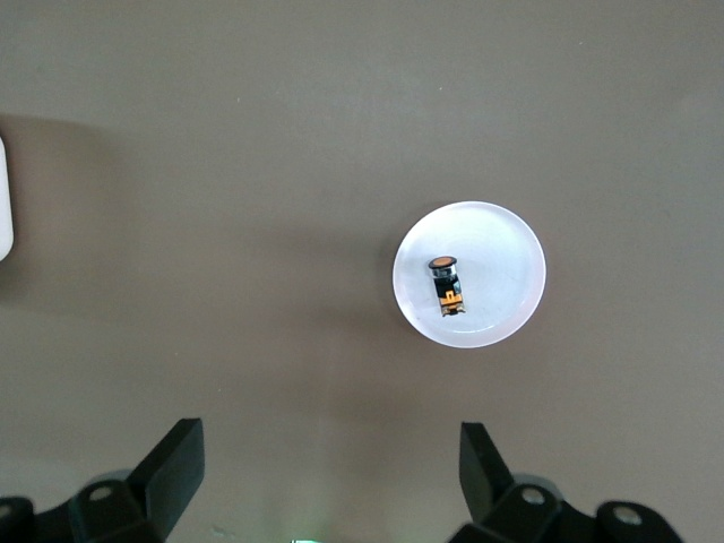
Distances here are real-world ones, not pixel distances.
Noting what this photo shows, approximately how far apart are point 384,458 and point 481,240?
34.1 cm

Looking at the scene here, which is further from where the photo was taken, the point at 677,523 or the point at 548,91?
the point at 677,523

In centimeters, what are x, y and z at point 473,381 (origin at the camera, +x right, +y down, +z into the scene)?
(14.7, 14.7, 59.1)

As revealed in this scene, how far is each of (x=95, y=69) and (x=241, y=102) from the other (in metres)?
0.19

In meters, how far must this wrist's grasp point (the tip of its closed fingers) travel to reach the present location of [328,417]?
0.48

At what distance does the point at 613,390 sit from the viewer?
1.903 feet

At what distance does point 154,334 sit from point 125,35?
0.38 m

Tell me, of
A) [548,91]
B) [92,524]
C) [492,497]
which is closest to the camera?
[92,524]

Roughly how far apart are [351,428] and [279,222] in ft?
1.00

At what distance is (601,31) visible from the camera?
1.583 feet

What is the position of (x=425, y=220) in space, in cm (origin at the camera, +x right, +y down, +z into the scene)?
(7.4, -6.5, 53.2)

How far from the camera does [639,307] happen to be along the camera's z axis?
0.55 m

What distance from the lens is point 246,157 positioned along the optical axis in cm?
54.4

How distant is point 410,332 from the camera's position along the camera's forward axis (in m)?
0.58

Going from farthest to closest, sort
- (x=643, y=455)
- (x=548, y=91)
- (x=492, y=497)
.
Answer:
(x=643, y=455)
(x=548, y=91)
(x=492, y=497)

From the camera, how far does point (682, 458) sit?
0.59m

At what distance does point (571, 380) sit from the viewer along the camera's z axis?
22.87 inches

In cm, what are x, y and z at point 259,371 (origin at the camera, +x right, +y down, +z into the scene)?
(-14.7, 13.7, 61.1)

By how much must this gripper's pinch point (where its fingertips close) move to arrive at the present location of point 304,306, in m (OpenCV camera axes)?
(-0.069, -0.016, 0.420)

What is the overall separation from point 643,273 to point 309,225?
42.2 centimetres

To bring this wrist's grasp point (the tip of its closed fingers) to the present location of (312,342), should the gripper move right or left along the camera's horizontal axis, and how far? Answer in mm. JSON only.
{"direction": "left", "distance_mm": 60}

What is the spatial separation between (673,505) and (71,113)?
0.97m

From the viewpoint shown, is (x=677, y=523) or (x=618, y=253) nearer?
(x=618, y=253)

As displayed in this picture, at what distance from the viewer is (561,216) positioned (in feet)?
1.75

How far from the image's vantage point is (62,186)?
0.57 metres

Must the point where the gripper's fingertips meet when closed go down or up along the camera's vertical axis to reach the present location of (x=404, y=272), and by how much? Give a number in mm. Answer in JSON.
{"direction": "up", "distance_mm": 61}

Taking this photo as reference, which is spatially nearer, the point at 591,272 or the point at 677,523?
the point at 591,272
